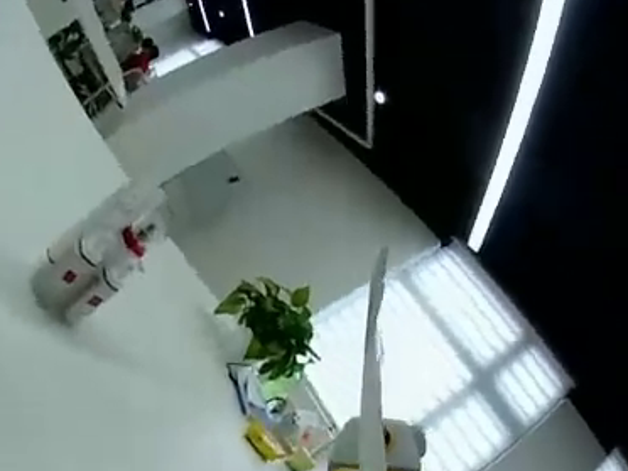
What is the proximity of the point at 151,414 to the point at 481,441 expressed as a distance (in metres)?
2.590

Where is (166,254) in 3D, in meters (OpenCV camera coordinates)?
(-0.514, 0.042, 1.171)

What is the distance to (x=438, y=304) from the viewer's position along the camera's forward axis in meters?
2.775

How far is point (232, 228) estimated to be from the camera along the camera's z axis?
3.245 meters

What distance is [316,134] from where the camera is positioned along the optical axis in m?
3.983

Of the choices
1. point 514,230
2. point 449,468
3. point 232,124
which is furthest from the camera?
point 232,124

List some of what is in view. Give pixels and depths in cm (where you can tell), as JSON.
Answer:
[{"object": "potted plant", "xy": [270, 326], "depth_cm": 113.4}, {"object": "bright window", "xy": [481, 377]}]

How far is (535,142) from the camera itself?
2047 mm

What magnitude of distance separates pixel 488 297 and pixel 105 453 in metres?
3.072

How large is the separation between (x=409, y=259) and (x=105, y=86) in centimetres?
327.7

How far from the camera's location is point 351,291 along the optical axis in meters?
2.856

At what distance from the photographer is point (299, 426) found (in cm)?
113.6

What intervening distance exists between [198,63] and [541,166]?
2.821 metres

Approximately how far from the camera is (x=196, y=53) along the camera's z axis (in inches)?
203.91

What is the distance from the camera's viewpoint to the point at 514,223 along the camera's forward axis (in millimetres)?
2542

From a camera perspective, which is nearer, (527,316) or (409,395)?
(409,395)

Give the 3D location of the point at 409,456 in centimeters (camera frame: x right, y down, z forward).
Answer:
(7.5, 17.6, 24.0)
